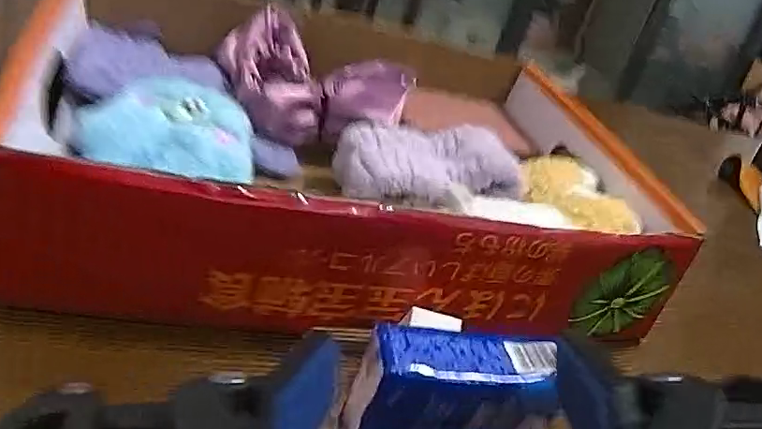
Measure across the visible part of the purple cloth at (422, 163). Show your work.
True size ≈ 10.2 cm
Endpoints: (332, 161), (519, 167)
Size in pixels = sqrt((519 - 332)^2 + (167 - 161)^2) = 187 px
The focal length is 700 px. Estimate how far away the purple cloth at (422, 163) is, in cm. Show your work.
Distance from the camera = focal length * true size / size in pixels = 700 * 10.2 / 187 = 38.2 cm
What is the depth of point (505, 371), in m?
0.231
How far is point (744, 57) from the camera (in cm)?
274.4
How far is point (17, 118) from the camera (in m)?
0.231
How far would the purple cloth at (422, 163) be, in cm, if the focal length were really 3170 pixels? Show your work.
Distance from the camera = focal length * true size / size in pixels = 3170 * 10.2 / 187 = 172.9 cm
